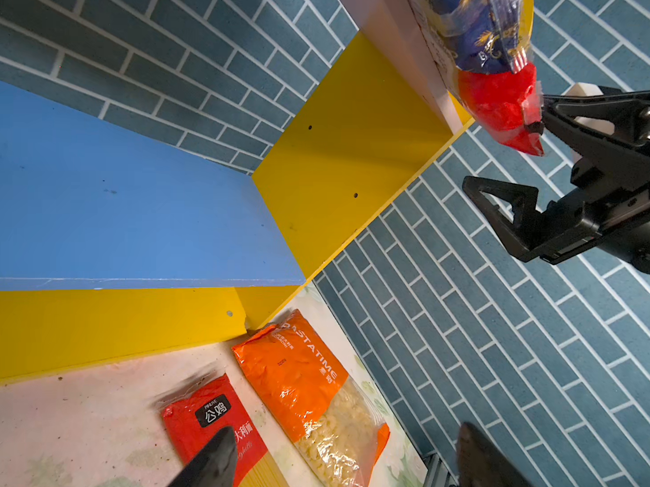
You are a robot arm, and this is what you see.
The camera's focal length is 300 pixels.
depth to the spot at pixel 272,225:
0.458 m
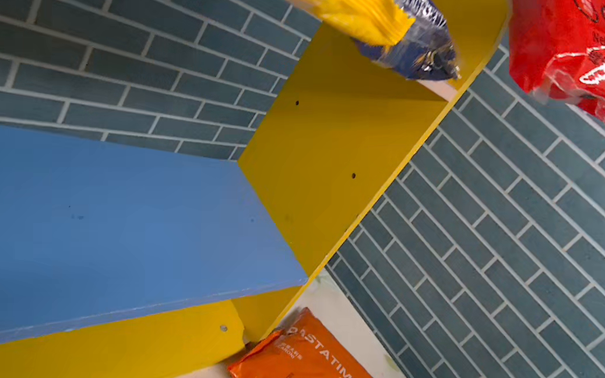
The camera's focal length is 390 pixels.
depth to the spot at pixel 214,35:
0.624 m
